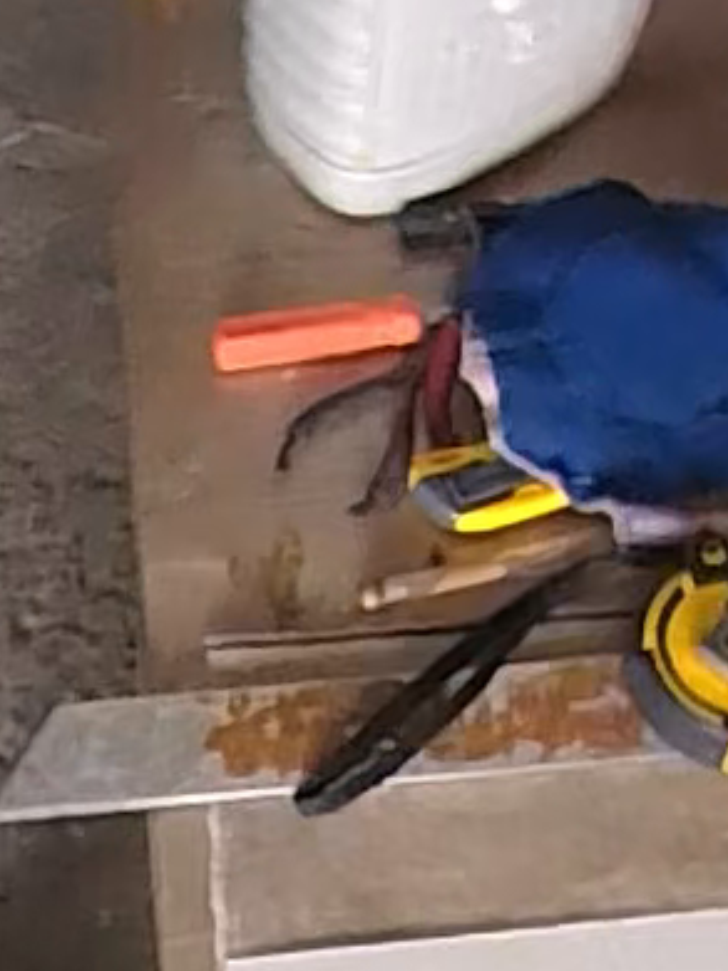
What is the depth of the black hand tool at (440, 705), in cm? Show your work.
Edge pixels: (301, 816), (585, 563)
Physical size across the line of sight ≈ 13.8 cm
Apparent size = √((585 − 301)² + (816 − 563)²) = 380 px
Focal length ≈ 1550 px
Distance from the camera = focal length × physical size / apparent size = 1550 × 13.8 / 380 = 56.3 cm
